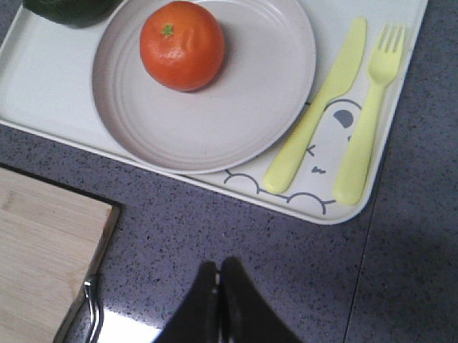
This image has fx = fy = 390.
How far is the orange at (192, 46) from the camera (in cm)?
32.5
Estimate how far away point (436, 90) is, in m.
0.326
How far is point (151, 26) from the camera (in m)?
0.320
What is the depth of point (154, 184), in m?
0.352
